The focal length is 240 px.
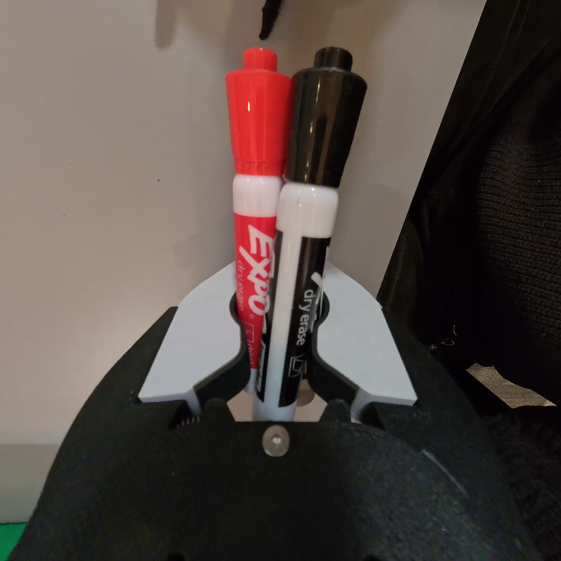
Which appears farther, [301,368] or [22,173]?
[22,173]

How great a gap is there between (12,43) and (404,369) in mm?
206

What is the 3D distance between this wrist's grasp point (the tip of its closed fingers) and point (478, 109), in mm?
269

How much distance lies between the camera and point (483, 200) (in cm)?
20.9

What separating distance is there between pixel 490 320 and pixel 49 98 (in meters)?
0.351

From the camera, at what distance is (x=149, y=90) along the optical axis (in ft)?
0.394

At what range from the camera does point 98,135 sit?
12.2 centimetres

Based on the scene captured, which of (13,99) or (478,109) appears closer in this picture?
(13,99)

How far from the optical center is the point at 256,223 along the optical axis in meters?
0.074

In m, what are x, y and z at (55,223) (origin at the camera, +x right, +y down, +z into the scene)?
(-0.125, -0.032, 0.131)

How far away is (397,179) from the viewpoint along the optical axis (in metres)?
0.164

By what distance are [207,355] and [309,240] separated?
4.7cm

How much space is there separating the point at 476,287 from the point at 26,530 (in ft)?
1.009

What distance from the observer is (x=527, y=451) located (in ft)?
0.564

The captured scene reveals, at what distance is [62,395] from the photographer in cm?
16.7

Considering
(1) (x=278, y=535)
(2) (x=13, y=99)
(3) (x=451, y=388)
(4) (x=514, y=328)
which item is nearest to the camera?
(1) (x=278, y=535)

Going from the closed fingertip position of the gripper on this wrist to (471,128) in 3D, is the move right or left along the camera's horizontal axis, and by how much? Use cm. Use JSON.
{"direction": "right", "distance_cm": 19.6}

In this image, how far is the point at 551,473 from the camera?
15.7 cm

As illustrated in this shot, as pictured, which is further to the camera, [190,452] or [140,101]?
[140,101]

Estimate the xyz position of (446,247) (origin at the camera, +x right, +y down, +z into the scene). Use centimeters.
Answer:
(18.3, -3.7, 25.9)

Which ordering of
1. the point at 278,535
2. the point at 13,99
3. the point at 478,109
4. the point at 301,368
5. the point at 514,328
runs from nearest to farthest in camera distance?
the point at 278,535 → the point at 301,368 → the point at 13,99 → the point at 514,328 → the point at 478,109

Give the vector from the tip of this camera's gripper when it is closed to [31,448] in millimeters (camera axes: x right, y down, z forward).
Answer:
(-184, 134, 31)

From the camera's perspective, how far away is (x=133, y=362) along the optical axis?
7.1 cm

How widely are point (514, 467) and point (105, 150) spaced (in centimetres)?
33.1

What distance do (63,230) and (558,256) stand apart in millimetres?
324

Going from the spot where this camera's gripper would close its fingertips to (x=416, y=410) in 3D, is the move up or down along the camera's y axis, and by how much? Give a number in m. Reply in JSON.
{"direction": "down", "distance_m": 0.042}

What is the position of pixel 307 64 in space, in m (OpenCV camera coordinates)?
(0.015, -0.120, 0.130)
